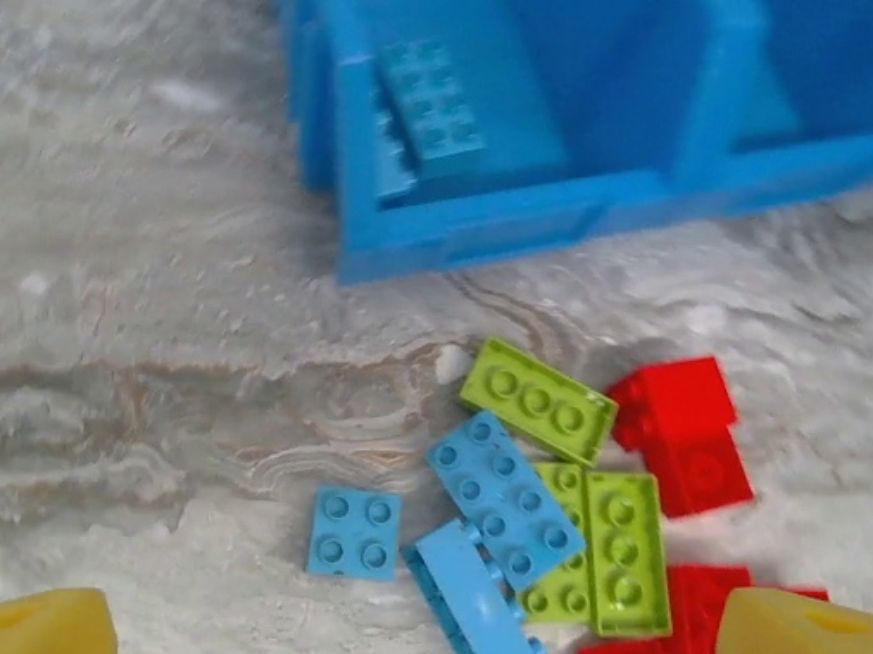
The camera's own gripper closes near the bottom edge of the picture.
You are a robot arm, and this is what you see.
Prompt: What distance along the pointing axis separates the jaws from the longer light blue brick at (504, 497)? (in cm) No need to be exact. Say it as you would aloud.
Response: Fourteen centimetres.

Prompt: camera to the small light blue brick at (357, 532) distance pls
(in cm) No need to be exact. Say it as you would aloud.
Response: Twenty-five centimetres.

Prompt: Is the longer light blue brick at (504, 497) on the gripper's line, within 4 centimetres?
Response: No.

